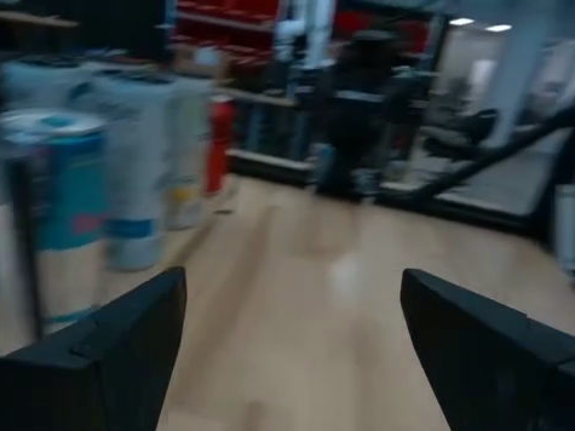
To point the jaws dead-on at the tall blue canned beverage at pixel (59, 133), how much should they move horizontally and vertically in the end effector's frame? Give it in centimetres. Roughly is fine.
The gripper should go 12 cm to the left and 3 cm up.
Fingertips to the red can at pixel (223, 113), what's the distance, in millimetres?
approx 399 mm
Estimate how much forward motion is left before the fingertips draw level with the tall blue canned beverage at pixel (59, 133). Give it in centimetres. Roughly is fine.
11 cm.
